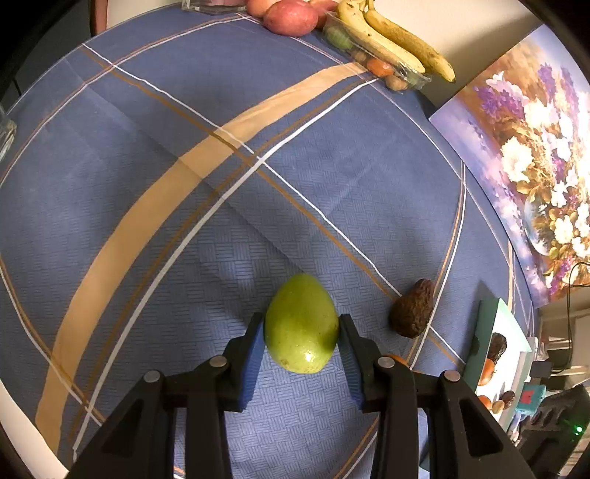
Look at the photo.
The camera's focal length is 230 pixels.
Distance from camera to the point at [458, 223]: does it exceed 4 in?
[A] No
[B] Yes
B
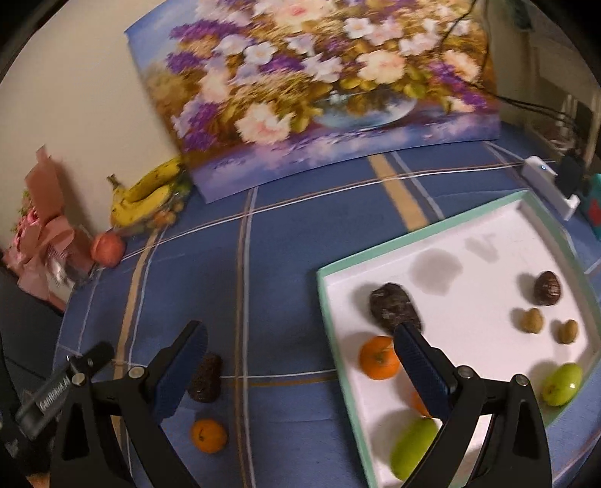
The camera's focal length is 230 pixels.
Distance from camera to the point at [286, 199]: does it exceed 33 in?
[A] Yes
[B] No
B
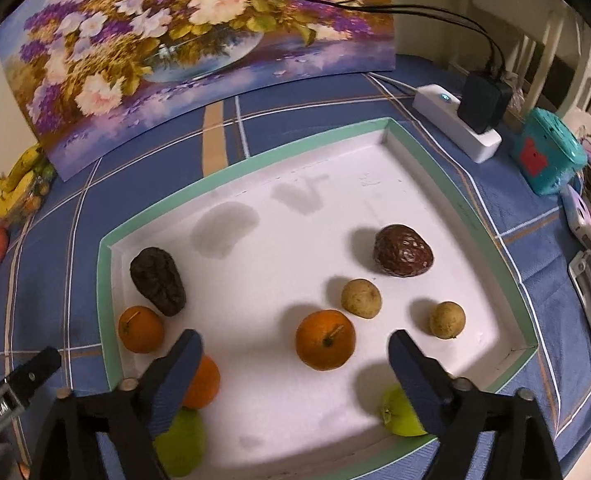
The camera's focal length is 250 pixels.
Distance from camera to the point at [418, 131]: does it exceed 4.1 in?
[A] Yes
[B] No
A
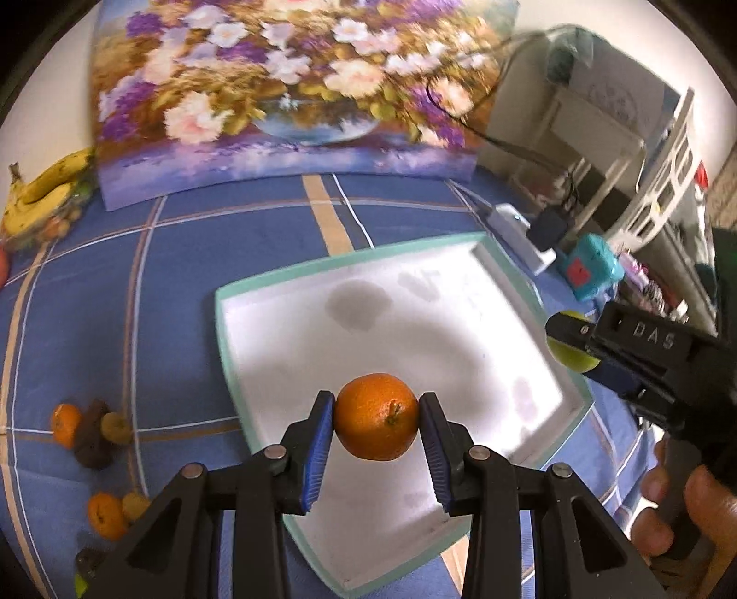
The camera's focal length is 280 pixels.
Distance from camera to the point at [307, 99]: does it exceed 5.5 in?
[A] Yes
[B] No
A
